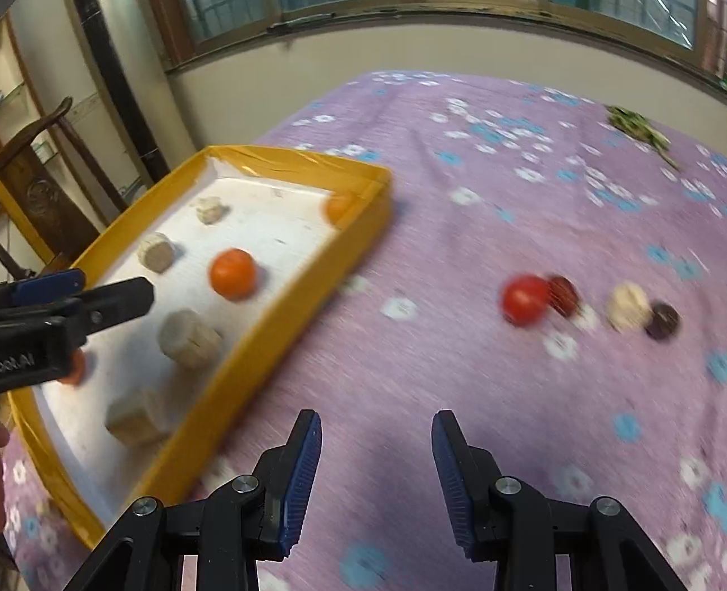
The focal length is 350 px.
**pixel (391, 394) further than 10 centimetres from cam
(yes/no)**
yes

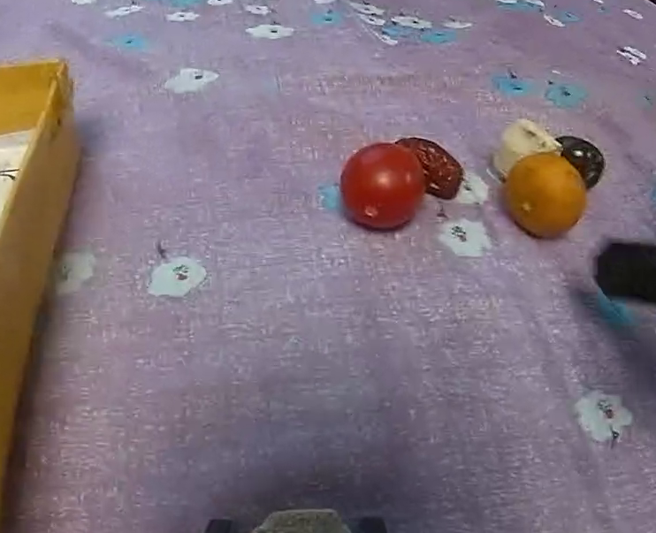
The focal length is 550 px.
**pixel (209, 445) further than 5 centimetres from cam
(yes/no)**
yes

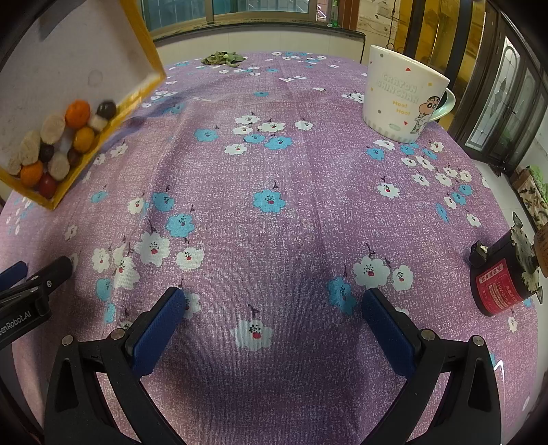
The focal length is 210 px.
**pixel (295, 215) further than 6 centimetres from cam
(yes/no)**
yes

